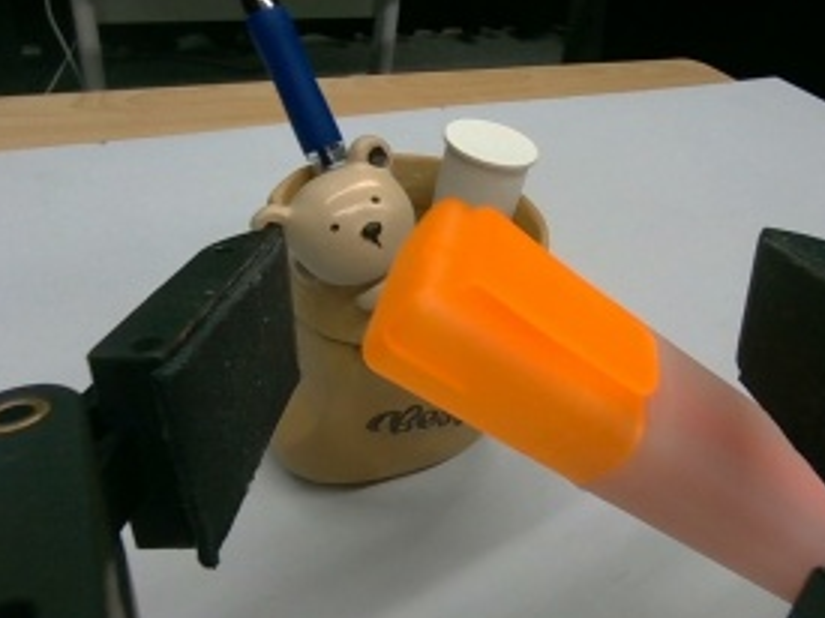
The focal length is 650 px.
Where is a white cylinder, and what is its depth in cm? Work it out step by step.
Pixel: (490, 151)
Edge pixels: (442, 156), (522, 173)
Size in pixels = √((522 − 442)² + (173 − 156)²) = 82 px
Actual size ≈ 2.2 cm
Distance = focal length × actual size / size in pixels = 650 × 2.2 / 82 = 17.4 cm
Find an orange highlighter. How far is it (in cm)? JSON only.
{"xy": [499, 337], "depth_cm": 7.7}
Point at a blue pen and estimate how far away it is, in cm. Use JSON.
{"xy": [274, 31], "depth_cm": 17.0}
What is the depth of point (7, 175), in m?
0.29
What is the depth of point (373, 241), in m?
0.14
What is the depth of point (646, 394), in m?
0.09
